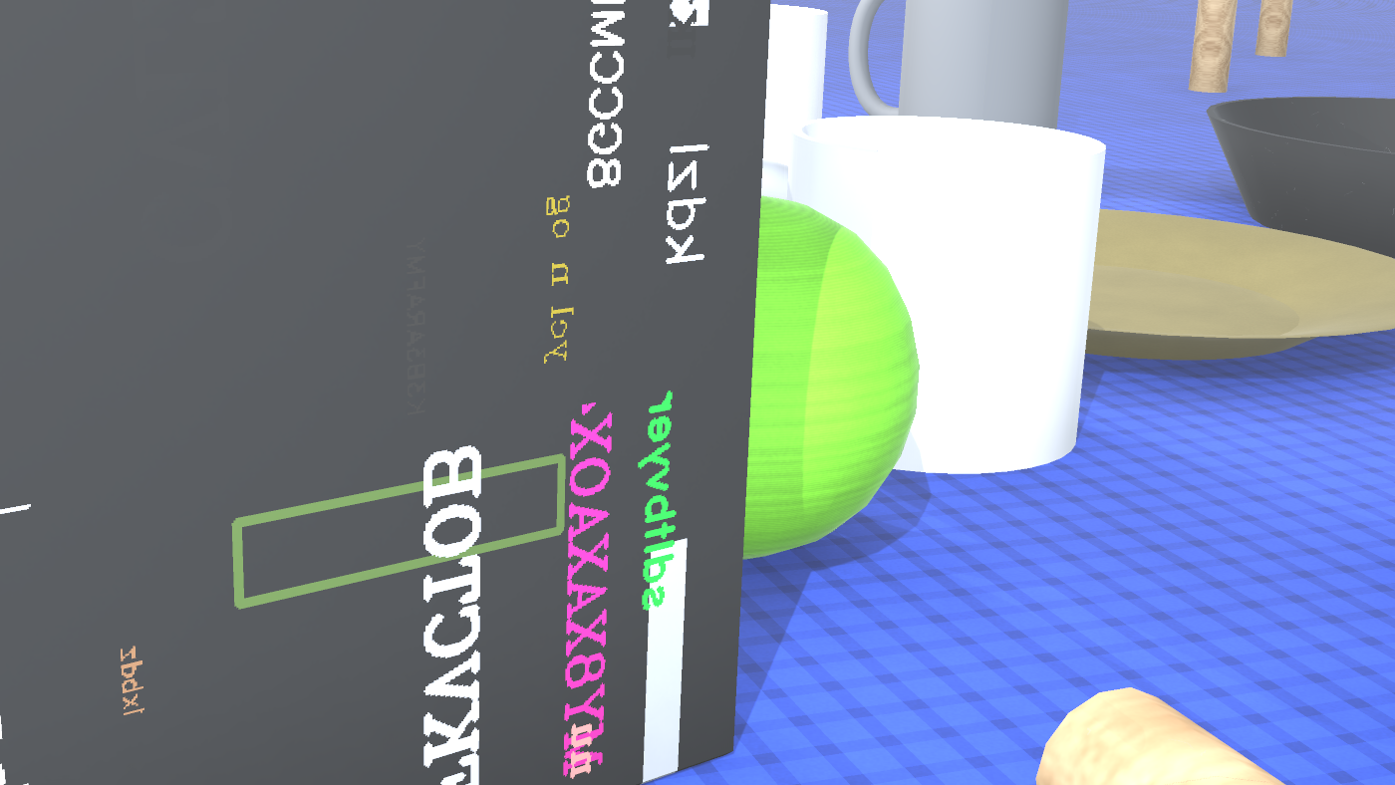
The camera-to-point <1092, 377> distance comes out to 53.5 cm.
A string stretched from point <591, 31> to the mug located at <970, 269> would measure 20.2 cm.
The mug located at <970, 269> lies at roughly 42.7 cm from the camera.
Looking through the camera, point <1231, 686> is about 32.8 cm away.
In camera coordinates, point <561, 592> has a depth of 26.3 cm.
